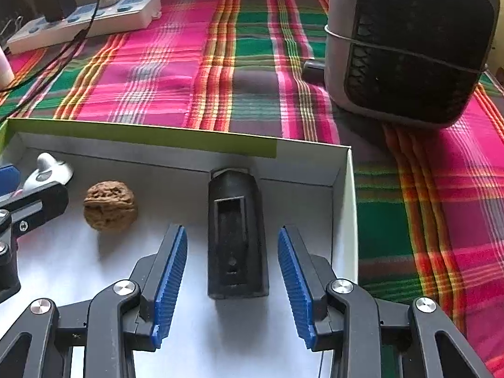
1. After a left-right flip of the image, is the black block seen at (237, 235) to the right or left of the fan heater?
right
2. Taking x as the pixel column, increasing rightward, which object would argmax over x return: the black block seen at (237, 235) or the fan heater?
the fan heater
